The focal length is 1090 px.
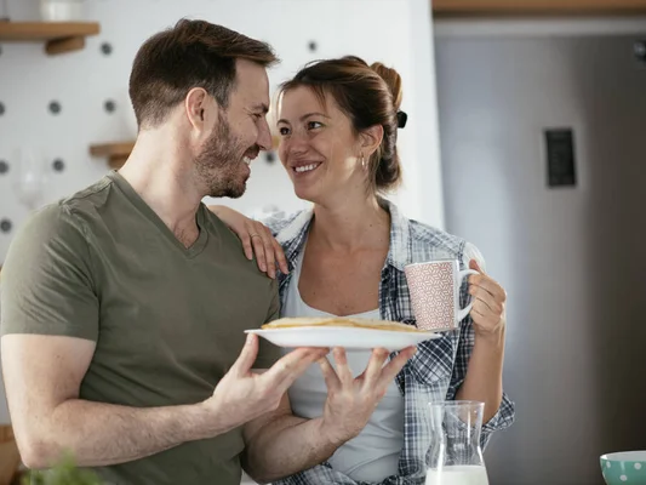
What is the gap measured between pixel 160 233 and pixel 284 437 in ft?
1.41

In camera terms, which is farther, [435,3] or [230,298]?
[435,3]

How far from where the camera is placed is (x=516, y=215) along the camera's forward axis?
3462 millimetres

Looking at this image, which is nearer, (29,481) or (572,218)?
(29,481)

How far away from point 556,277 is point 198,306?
1.84 meters

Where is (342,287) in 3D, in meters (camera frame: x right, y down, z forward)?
(0.04, 0.09, 2.25)

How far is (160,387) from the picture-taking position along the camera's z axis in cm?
184

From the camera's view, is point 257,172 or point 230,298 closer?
point 230,298

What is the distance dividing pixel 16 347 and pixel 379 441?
77 cm

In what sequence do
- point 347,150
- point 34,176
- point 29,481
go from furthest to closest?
point 34,176 > point 347,150 > point 29,481

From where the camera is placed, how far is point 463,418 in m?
1.53

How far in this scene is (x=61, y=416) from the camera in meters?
1.65

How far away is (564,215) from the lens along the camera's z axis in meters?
3.49

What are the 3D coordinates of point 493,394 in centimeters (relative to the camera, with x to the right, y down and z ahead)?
(34, 30, 214)

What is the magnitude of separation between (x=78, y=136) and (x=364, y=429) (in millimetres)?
1730

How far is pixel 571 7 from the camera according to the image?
3749 mm

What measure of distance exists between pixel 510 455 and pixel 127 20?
185 centimetres

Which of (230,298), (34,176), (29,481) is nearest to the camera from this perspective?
(29,481)

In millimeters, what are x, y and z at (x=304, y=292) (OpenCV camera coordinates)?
(-37, 103, 2232)

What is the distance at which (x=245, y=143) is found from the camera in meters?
1.97

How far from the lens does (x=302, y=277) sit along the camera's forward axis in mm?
2268

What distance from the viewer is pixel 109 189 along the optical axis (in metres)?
1.91

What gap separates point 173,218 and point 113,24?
1.74m
